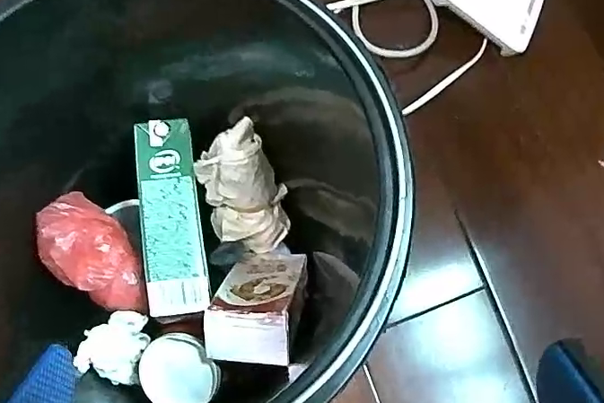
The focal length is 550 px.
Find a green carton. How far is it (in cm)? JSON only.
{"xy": [170, 216], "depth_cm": 34.5}
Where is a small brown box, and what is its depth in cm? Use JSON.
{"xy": [257, 311], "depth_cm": 31.5}
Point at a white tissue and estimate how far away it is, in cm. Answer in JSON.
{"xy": [113, 348], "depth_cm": 32.6}
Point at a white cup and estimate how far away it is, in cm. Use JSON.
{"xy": [179, 373], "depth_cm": 32.8}
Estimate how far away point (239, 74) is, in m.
0.32
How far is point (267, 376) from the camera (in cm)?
32.9
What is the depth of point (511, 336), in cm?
43.4
